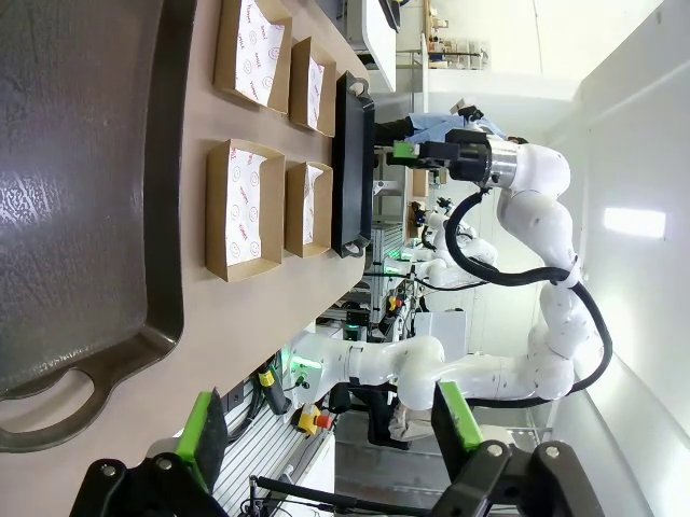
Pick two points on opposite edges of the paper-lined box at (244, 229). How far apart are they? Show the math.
Real span ≈ 15.7 cm
Edges: (243, 278), (246, 142)
Apparent span = √((246 − 243)² + (278 − 142)²) = 136 px
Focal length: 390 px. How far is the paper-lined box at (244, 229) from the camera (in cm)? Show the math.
Distance from the camera = focal length × real span ÷ apparent span = 390 × 15.7 ÷ 136 = 45.0 cm
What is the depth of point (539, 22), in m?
3.50
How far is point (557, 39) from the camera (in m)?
3.46
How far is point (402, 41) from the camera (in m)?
3.93
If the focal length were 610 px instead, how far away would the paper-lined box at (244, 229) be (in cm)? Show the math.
Distance from the camera = focal length × real span ÷ apparent span = 610 × 15.7 ÷ 136 = 70.4 cm
